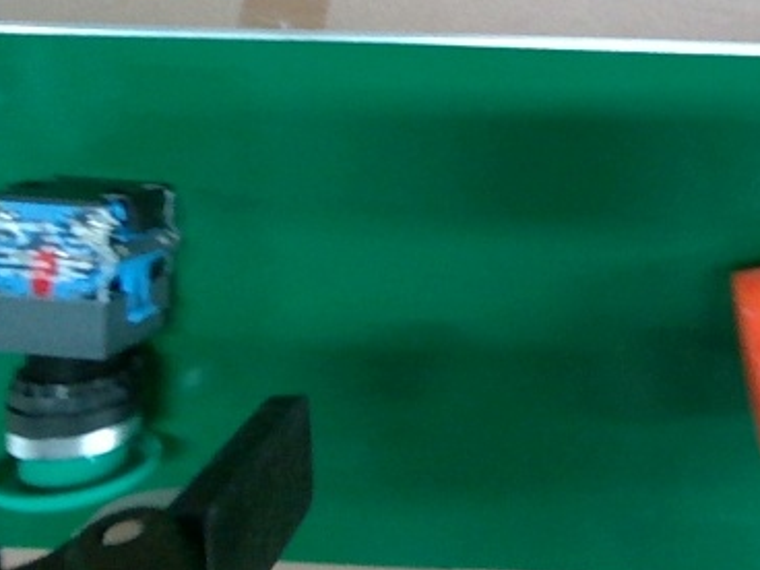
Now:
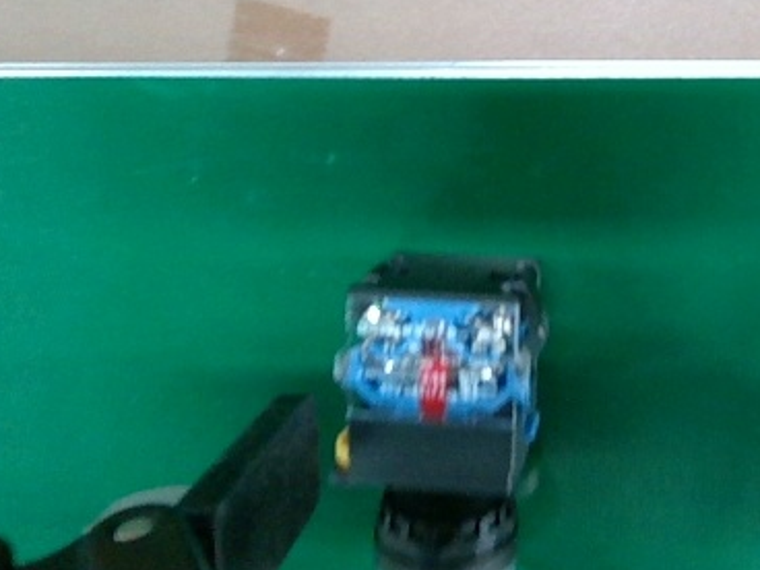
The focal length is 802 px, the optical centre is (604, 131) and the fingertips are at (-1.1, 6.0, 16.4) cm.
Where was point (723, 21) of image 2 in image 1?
[669, 11]
